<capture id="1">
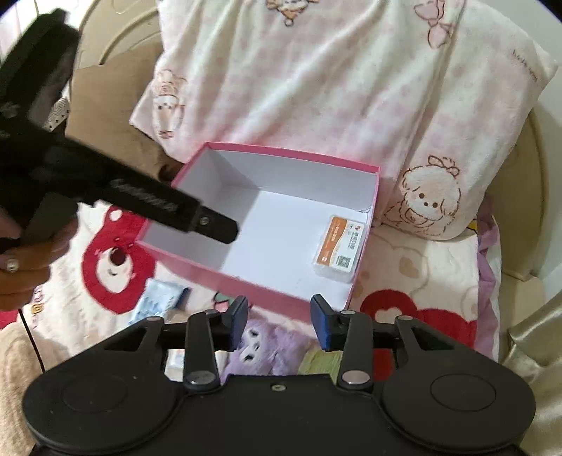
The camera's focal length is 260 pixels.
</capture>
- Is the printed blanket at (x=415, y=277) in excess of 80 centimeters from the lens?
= no
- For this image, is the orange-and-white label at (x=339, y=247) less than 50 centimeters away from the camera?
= yes
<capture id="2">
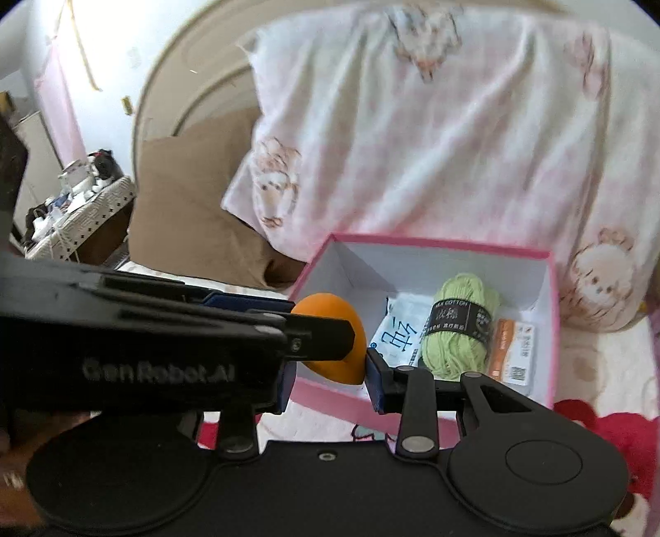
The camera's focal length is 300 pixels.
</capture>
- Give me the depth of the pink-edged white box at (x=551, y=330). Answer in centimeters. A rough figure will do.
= 23
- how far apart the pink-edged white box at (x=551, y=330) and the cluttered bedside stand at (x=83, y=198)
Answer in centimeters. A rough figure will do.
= 177
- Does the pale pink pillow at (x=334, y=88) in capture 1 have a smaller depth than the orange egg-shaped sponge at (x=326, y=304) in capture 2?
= no
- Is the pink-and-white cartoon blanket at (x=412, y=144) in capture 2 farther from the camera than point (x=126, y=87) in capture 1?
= no
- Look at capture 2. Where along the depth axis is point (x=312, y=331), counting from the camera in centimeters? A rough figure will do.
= 12
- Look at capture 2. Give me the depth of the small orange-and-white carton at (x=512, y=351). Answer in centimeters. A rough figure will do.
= 29
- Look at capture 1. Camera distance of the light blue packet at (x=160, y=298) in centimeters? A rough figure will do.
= 38
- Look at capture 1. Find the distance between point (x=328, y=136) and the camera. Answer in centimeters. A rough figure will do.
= 37
